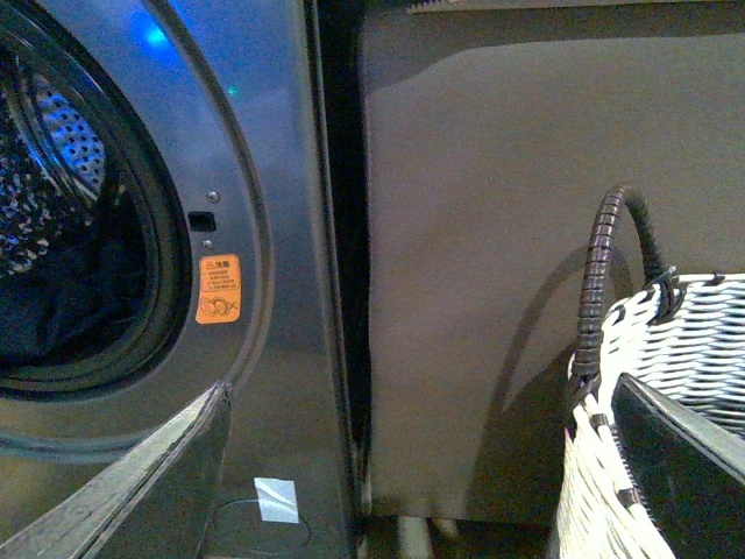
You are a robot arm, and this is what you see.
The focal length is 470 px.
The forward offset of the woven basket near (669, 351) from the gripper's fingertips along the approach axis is 197 millimetres.
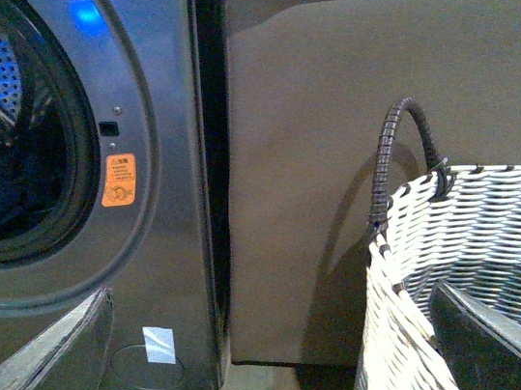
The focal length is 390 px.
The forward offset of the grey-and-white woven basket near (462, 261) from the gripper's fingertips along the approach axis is 236 millimetres.
